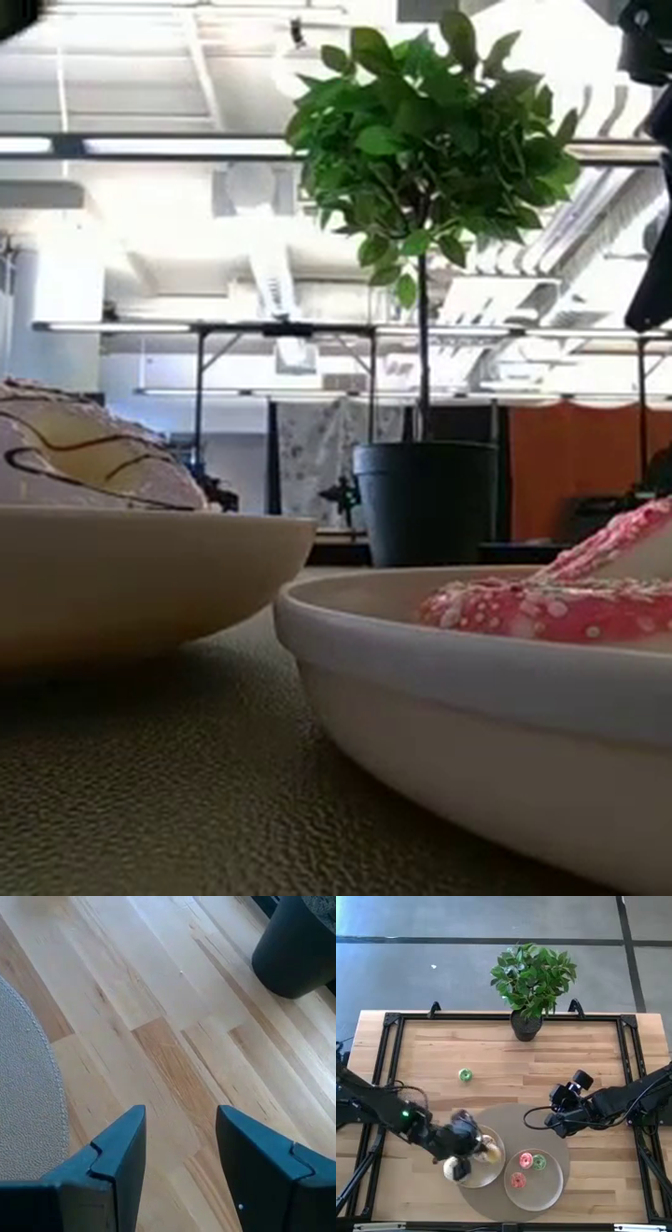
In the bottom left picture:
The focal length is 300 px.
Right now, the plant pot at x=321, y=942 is 0.25 meters from the gripper tips.
